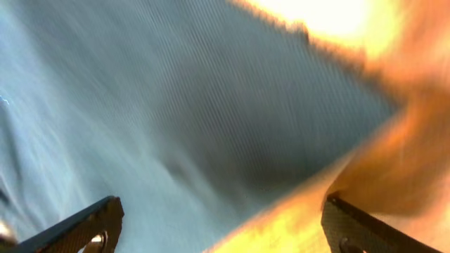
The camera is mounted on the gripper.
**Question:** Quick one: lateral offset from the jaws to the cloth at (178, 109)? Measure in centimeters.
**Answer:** 2 centimetres left.

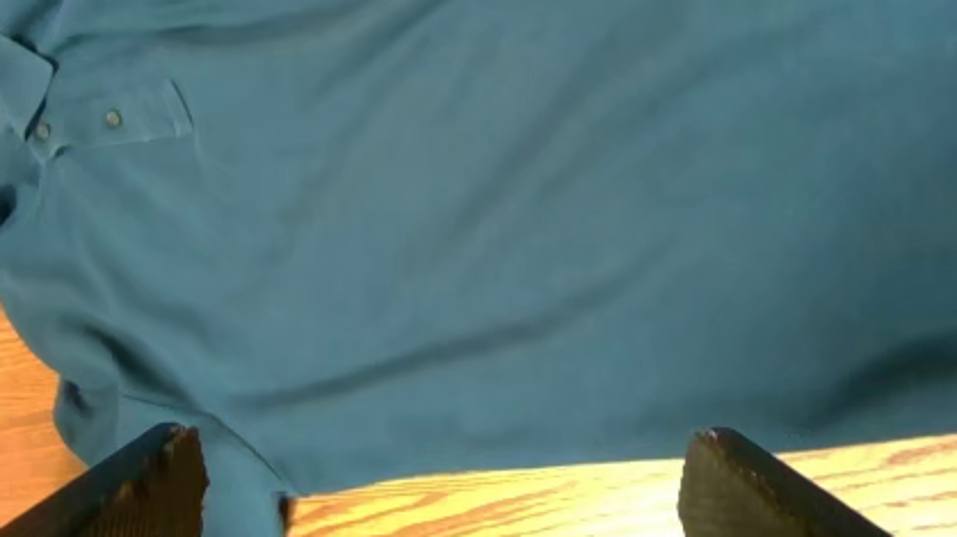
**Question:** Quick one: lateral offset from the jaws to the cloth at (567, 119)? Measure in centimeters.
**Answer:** 6 centimetres right.

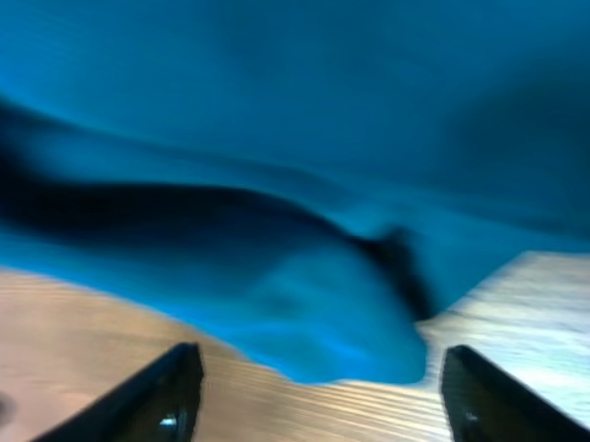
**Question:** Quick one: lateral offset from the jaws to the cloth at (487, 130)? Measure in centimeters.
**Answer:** 7 centimetres right.

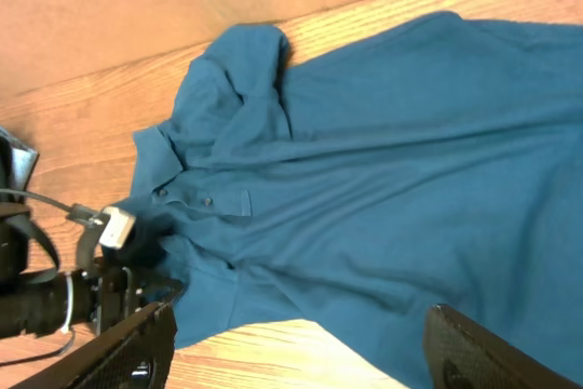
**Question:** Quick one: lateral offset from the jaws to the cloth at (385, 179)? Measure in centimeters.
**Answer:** 10 centimetres right.

